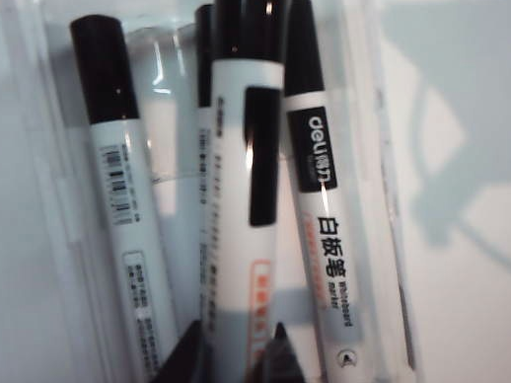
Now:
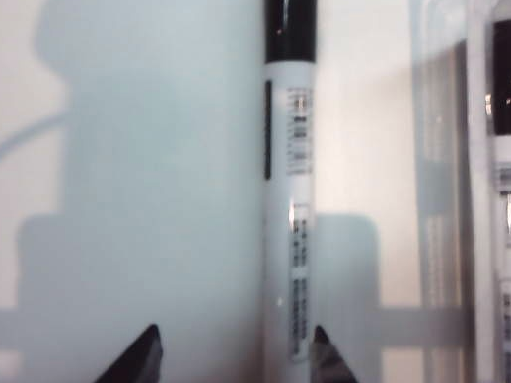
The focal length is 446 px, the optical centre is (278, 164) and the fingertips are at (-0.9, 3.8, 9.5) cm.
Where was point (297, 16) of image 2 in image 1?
out of view
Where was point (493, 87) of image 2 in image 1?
[79, 79]
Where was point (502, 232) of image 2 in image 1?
[113, 209]
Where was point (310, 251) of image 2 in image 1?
out of view
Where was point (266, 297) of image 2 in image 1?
out of view
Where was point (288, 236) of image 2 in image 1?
out of view
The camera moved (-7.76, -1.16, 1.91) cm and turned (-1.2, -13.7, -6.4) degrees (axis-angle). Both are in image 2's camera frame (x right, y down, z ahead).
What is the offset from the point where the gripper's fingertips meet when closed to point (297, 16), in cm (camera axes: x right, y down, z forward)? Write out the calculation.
Match in image 1: out of view, so can't triangulate
Depth by eye ~ 12.4 cm
Right of the camera = (x - centre x) * depth / focal length = (297 - 278) * 12.4 / 446 = 0.5 cm
Down from the camera = (y - centre y) * depth / focal length = (16 - 164) * 12.4 / 446 = -4.1 cm
Offset = (right, down, depth) - fingertips = (0.5, -4.1, 12.4) - (-0.9, 3.8, 9.5) = (1.4, -7.9, 2.9) cm
Between the fingers? no
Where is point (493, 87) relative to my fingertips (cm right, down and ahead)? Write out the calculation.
Match in image 1: (79, 79)
Lens distortion: small
Corrected for the turn = (79, 79) rotated by (1.2, 13.7, 6.4) degrees = (206, 61)
Parallax in x = 206 - 493 = -287 px
Pixels from centre = 206 - 278 = -72 px
Depth = (focal length * move right - pixels from centre * move ahead) / parallax = (446 * (-7.76) - (-72) * 1.91) / (-287) = (-3460.96 - (-137.52)) / (-287) = -3323.44 / (-287) = 11.6 cm
Right of the camera = (x - centre x) * depth / focal length = (493 - 278) * 11.6 / 446 = 5.6 cm
Down from the camera = (y - centre y) * depth / focal length = (87 - 164) * 11.6 / 446 = -2.0 cm
Offset = (right, down, depth) - fingertips = (5.6, -2.0, 11.6) - (-0.9, 3.8, 9.5) = (6.5, -5.8, 2.1) cm
Between the fingers? no
